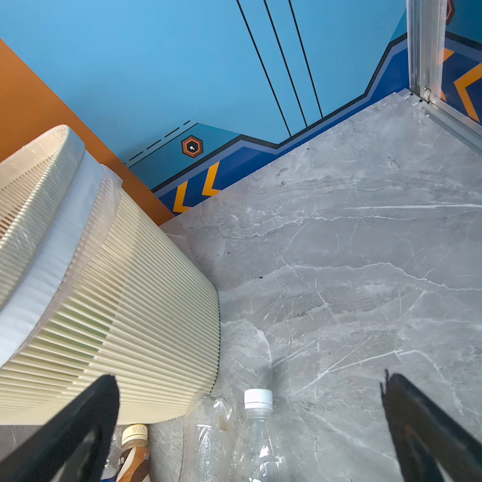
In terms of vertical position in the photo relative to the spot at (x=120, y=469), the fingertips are further up.
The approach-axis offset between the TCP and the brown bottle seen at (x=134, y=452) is 13 centimeters.
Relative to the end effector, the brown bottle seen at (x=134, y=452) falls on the left.
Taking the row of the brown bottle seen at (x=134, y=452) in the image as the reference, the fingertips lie above it.
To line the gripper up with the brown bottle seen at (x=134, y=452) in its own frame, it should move 14 centimeters left and 30 centimeters down.
